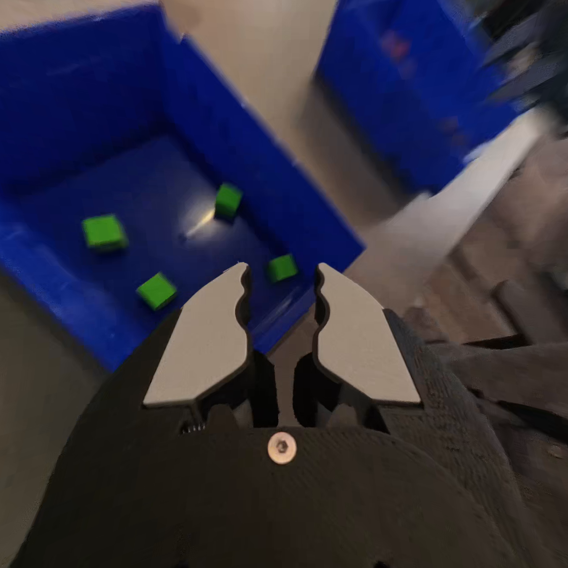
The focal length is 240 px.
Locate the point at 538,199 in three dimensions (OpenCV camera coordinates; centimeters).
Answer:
(205.2, -68.2, 191.9)

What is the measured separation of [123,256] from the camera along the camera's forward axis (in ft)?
0.815

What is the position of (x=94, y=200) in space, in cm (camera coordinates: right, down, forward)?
(-19.7, -8.7, 24.8)

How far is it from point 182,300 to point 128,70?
224 mm

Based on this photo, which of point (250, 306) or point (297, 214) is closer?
point (297, 214)

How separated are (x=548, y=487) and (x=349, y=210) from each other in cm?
36.8

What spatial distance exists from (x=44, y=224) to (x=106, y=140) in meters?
0.110

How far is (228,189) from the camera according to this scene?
27.2 centimetres

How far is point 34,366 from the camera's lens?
0.212m

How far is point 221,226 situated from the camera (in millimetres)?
288

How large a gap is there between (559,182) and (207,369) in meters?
3.281

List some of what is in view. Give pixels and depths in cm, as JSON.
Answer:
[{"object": "blue bin", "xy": [261, 147], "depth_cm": 23.0}, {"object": "light table", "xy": [277, 55], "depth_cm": 36.7}]

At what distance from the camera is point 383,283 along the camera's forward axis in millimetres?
357

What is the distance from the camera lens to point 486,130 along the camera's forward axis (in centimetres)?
42.9

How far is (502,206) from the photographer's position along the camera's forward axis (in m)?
1.735

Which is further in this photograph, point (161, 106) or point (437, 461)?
point (161, 106)

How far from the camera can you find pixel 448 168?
1.093 feet

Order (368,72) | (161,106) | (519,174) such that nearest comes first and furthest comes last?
1. (161,106)
2. (368,72)
3. (519,174)
